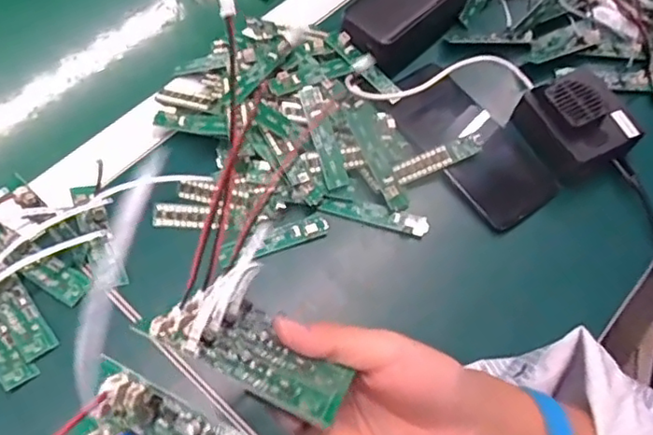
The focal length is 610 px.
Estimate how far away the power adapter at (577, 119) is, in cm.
49.3
